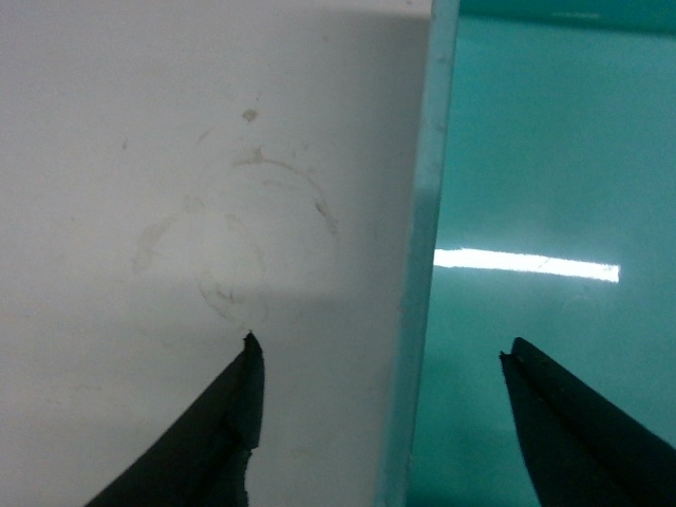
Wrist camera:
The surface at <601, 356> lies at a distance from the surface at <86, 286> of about 19.8 centimetres.
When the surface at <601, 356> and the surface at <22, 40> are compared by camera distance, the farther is the surface at <22, 40>.
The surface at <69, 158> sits 17.5 centimetres from the camera.
